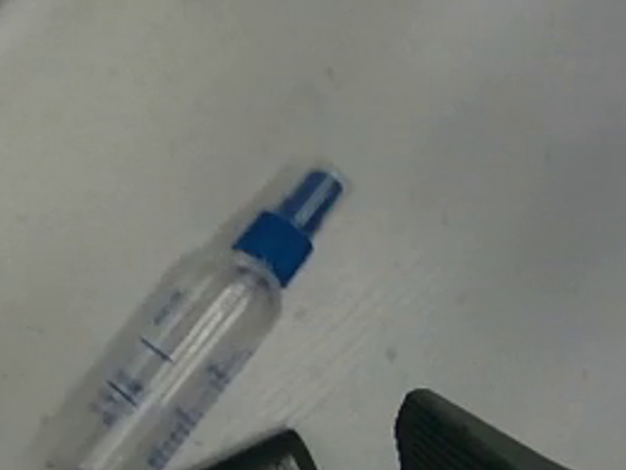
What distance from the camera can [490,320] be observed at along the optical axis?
0.35 m

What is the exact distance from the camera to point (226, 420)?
0.32 meters

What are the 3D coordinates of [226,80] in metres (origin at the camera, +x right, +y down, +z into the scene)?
(-0.031, -0.053, 0.327)

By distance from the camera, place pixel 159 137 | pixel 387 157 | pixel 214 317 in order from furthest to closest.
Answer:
pixel 387 157 > pixel 159 137 > pixel 214 317

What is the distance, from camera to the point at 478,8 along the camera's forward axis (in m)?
0.35

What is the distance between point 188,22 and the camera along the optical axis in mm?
325

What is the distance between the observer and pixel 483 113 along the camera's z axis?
35.3cm

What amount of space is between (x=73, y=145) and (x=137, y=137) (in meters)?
0.02

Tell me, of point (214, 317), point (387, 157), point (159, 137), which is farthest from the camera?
point (387, 157)

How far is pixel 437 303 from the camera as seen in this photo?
344 mm

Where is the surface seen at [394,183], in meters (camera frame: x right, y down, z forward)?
(0.027, -0.018, 0.342)

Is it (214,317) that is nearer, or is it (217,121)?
(214,317)

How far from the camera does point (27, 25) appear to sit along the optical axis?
30.9 centimetres

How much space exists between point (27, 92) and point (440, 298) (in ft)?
0.53

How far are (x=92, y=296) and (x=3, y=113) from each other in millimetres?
68

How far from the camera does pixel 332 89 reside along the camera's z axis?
0.34 meters

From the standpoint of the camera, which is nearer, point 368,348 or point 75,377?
point 75,377

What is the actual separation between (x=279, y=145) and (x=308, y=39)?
39mm

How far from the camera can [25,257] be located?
30.4 centimetres

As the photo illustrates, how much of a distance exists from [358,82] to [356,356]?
3.79 inches

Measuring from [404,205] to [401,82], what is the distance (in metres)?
0.04

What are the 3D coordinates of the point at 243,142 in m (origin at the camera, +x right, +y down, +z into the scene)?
(-0.025, -0.032, 0.328)

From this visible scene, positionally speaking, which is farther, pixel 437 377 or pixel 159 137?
pixel 437 377
